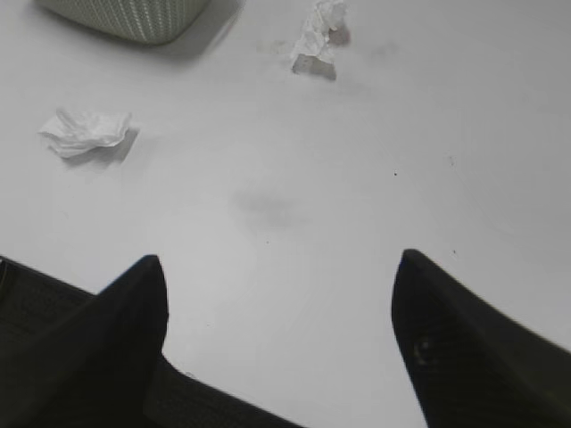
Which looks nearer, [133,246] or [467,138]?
[133,246]

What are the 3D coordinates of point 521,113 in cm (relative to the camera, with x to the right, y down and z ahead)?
(21.8, -7.8, 41.1)

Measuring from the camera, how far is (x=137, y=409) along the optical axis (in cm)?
10.0

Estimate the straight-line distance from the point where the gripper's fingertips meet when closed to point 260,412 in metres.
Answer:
0.195

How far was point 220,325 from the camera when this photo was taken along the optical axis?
30.4 centimetres

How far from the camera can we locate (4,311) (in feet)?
3.444

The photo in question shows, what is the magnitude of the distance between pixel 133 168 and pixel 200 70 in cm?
12.4

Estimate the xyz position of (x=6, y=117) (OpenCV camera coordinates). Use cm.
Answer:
(-24.8, -7.1, 39.1)

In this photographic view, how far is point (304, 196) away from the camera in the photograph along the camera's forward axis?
1.174 feet

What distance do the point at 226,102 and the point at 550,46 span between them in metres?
0.342

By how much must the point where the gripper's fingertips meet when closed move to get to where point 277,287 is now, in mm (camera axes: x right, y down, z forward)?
(-6, 40, 198)

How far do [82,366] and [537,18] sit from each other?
558mm

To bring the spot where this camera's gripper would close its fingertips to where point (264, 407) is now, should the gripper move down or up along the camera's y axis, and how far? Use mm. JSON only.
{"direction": "down", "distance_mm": 107}

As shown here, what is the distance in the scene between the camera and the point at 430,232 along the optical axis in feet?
1.133

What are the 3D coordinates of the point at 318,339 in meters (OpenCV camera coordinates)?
(0.021, 0.097, 0.301)

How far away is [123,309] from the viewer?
9.1 cm

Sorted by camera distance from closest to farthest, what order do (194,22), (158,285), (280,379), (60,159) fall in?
(158,285)
(280,379)
(60,159)
(194,22)

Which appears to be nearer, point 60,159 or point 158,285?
point 158,285

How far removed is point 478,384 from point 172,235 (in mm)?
288

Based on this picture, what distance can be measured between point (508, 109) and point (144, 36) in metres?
0.351

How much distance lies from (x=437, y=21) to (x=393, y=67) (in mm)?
89

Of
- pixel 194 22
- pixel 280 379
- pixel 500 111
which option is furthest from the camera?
pixel 194 22

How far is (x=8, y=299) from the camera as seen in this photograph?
106.3cm

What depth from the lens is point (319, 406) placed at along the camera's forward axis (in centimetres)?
28.0

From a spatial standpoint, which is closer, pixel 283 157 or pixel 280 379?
pixel 280 379

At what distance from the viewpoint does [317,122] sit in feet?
1.305

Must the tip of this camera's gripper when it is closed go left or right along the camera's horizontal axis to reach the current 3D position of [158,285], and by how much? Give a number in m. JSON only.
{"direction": "left", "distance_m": 0.032}
